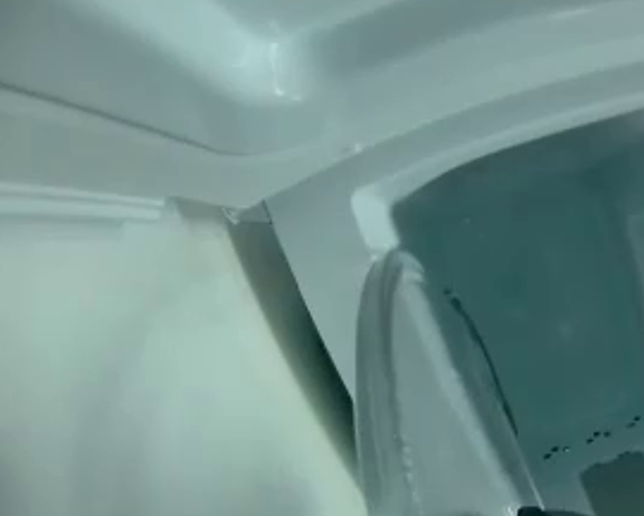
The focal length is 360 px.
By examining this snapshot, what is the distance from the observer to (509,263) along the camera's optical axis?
323 millimetres

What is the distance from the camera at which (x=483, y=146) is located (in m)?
0.11

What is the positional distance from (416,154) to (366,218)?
0.03m

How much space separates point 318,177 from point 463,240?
0.851 feet

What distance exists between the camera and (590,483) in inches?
8.82

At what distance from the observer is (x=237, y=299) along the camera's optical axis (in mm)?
136

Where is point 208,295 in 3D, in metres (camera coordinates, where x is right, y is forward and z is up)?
(-0.037, 0.127, -0.011)

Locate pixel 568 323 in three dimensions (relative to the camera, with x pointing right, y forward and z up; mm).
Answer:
(245, 303, -60)

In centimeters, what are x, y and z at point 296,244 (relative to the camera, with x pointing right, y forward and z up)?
(-0.8, 12.3, 0.4)

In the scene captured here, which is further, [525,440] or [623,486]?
[525,440]

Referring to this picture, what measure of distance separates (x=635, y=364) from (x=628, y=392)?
37 mm

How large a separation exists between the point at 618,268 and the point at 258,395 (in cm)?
35.3

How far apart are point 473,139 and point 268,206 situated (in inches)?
2.56

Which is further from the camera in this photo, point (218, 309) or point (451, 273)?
point (451, 273)

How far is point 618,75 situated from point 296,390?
15.3cm

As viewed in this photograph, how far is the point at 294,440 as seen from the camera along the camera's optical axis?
126 millimetres

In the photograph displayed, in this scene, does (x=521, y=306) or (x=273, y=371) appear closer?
(x=273, y=371)

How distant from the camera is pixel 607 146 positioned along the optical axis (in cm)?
21.5

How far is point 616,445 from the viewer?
0.803 feet

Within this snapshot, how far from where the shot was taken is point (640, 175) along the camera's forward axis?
0.687 feet

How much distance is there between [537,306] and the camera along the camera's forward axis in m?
0.32

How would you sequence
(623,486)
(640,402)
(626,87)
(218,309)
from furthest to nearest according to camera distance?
(640,402) > (623,486) > (218,309) > (626,87)

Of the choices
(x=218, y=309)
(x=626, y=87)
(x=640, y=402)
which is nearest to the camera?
(x=626, y=87)
